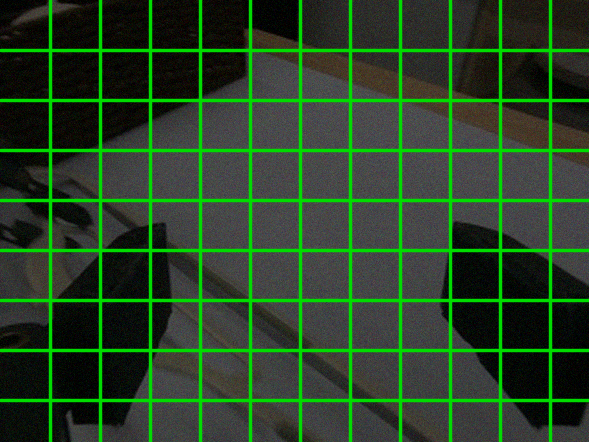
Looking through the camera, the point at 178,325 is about 10.1 in away.
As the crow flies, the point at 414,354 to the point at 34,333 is 8.6 in.
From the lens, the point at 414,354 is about 9.5 in away.
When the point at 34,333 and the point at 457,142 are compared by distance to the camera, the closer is the point at 34,333.
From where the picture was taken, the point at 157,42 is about 15.8 in away.
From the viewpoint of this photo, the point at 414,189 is 13.7 in away.
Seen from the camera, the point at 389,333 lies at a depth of 9.9 in.
